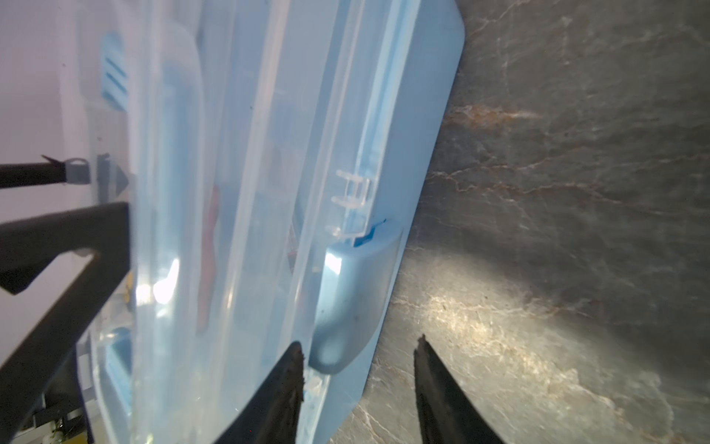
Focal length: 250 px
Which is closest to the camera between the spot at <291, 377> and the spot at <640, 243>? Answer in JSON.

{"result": "spot at <291, 377>"}

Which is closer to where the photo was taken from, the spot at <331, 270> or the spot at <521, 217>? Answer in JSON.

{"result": "spot at <331, 270>"}

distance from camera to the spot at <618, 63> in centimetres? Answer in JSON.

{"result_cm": 9.9}

